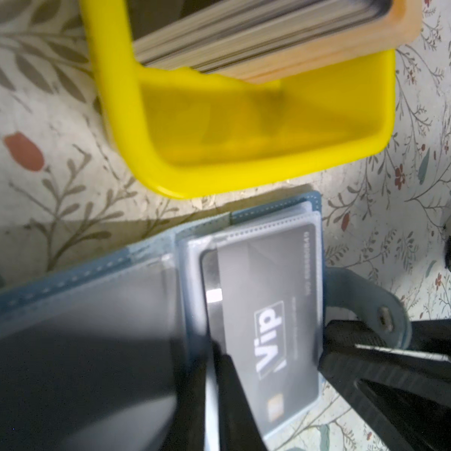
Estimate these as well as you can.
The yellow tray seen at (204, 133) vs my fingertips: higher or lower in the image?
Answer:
Higher.
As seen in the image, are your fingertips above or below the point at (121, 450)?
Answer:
Above.
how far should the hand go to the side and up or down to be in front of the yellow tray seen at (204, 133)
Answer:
Left 0 cm, up 7 cm.
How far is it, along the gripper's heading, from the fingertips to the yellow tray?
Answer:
3 cm.
